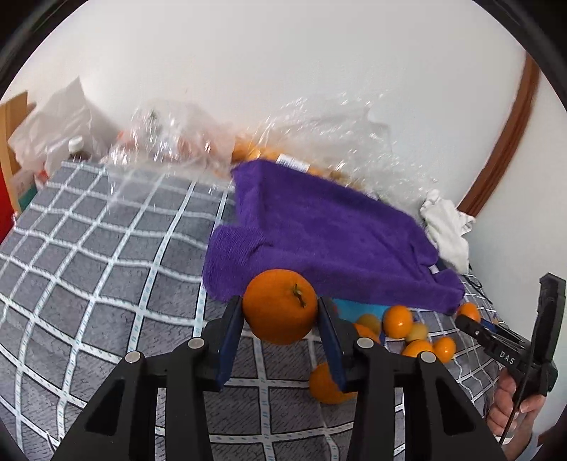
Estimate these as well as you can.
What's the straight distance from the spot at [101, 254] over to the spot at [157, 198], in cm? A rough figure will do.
Somewhere around 10 cm.
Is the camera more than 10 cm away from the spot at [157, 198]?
Yes.
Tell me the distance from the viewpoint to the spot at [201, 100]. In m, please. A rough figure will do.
About 0.35 m from the camera.
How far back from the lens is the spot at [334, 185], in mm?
Its depth is about 349 mm.
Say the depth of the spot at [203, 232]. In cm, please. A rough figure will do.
That's 20 cm.
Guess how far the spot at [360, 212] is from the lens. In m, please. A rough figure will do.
Approximately 0.37 m.
